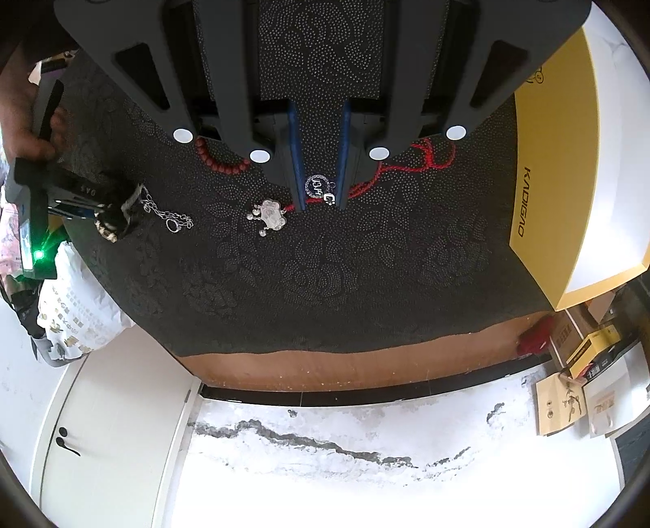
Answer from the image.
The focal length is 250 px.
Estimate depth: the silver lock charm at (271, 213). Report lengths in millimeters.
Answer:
around 234 mm
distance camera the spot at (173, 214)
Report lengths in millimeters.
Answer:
around 243 mm
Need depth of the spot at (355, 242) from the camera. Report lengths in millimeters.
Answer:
around 251 mm
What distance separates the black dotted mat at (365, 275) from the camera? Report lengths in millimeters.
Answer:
around 276 mm
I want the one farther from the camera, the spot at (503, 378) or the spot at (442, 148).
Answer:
the spot at (503, 378)
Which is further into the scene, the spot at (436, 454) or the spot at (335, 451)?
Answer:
the spot at (335, 451)
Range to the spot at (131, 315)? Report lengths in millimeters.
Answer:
around 386 mm
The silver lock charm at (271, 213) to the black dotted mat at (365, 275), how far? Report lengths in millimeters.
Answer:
around 122 mm
